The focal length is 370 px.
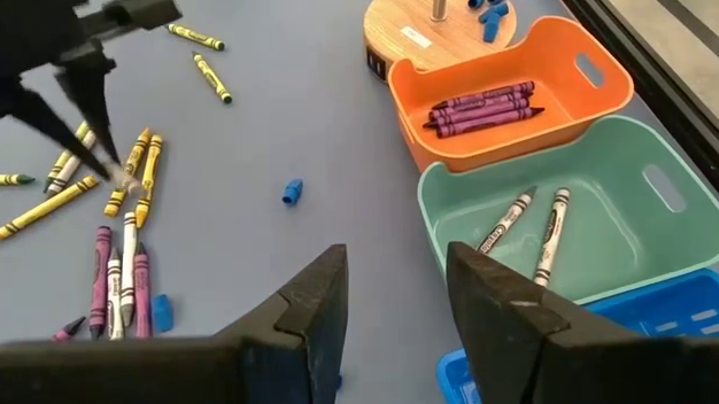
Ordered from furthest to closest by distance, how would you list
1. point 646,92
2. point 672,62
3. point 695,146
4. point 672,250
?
point 672,62 > point 646,92 > point 695,146 > point 672,250

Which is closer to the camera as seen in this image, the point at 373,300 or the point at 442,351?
the point at 442,351

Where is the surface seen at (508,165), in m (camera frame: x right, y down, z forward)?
(0.102, -0.025, 0.257)

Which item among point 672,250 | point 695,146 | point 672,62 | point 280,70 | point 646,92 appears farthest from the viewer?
point 672,62

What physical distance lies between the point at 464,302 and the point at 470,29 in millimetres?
307

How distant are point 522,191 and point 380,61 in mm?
167

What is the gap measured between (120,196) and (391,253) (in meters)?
0.231

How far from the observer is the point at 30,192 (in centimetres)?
32.9

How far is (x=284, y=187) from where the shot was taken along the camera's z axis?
0.307m

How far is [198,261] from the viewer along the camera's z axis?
281 millimetres

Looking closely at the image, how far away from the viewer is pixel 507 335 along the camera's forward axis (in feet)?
0.226

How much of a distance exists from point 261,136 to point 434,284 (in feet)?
0.651

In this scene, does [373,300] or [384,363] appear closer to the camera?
[384,363]

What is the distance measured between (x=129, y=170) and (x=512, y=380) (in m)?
0.348

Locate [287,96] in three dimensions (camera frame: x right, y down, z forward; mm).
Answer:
(-69, -101, 358)

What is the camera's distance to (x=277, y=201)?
301mm

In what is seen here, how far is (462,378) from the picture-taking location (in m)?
0.206

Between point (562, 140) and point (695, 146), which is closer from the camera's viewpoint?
point (562, 140)

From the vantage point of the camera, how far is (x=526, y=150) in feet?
0.823

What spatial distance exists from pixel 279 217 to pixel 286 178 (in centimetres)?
3.7

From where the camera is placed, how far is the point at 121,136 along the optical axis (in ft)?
1.160

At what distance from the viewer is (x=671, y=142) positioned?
0.963 ft

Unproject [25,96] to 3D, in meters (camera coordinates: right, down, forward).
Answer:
(-0.190, -0.060, 0.211)
